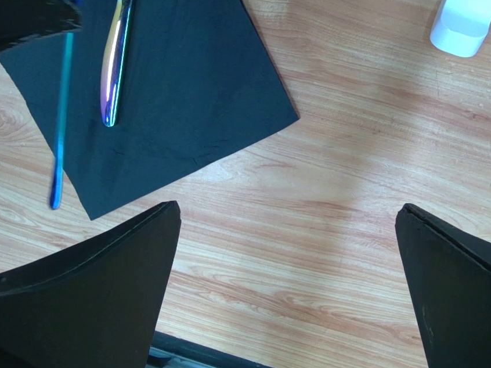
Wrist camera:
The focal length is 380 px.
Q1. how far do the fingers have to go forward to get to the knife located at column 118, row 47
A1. About 16.3cm.

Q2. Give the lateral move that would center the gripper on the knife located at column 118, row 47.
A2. Looks like 12.6cm left.

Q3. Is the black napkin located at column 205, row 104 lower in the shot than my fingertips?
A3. No.

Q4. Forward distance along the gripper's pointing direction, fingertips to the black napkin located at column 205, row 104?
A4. The black napkin located at column 205, row 104: 13.2cm.

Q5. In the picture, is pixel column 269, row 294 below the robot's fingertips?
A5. Yes.

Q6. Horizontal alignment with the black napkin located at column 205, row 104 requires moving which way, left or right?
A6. Left, judging by the image.

